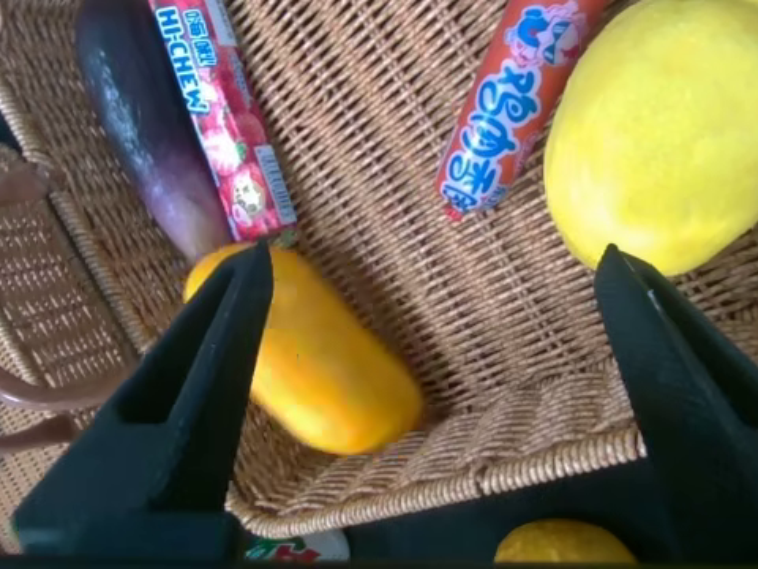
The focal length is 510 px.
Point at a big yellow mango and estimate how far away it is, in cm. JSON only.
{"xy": [337, 389], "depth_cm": 22.6}
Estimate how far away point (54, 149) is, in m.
0.241
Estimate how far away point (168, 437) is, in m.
0.076
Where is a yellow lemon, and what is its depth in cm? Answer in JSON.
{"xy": [687, 124], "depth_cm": 11.9}
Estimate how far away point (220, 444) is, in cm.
9.1
